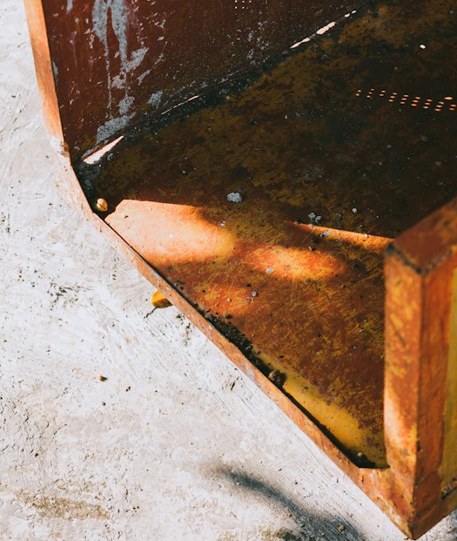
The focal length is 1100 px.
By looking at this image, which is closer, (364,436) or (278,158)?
(364,436)

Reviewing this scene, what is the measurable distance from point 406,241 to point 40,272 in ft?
7.51

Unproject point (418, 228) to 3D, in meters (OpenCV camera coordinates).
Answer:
(0.37, -0.08, 2.13)

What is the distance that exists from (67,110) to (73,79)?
0.34ft

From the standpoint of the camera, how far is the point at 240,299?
3.25 meters

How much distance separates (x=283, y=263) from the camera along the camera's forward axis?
11.0ft

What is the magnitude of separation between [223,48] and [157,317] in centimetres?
100

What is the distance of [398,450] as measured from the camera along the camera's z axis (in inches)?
101

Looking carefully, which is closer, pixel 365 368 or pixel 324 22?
pixel 365 368

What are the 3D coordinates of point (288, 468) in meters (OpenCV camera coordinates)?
(0.19, 0.63, 3.58)

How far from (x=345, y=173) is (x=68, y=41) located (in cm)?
100

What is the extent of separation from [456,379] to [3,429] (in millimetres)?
1781

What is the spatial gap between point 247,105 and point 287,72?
0.71 feet

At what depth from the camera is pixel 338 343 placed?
10.3ft

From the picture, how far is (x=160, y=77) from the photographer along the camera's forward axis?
3641 mm

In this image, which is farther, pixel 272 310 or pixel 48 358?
pixel 48 358

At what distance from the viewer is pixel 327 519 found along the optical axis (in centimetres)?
346

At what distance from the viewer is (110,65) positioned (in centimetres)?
344

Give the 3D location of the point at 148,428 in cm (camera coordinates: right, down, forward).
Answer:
(-27, 52, 369)

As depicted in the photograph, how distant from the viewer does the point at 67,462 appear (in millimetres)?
3616

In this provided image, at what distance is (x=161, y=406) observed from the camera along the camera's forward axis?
3.75 meters
